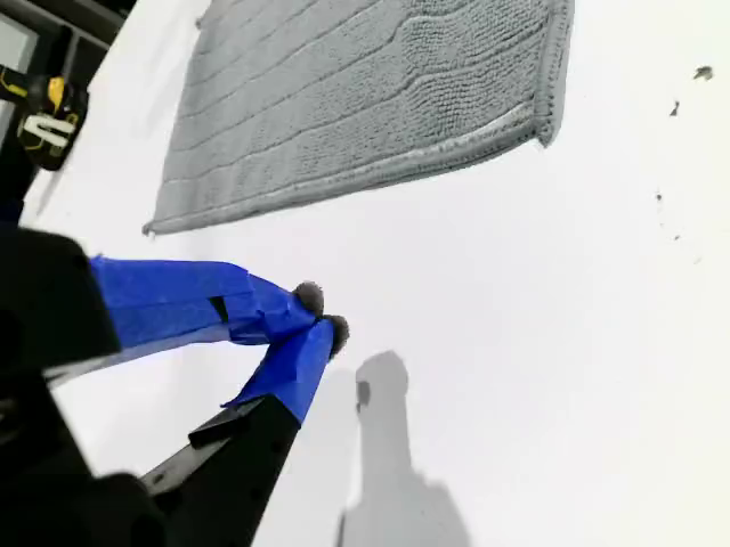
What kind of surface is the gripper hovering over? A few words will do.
A smooth white tabletop
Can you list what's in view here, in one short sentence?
There is a folded-looking or flat ribbed cloth, a black gripper with taped fingers, a black and yellow object at the upper left, and a few small dark specks.
What depth does the camera see the towel at (365,92) at?
0.193 metres
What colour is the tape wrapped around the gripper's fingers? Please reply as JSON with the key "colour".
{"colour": "blue"}
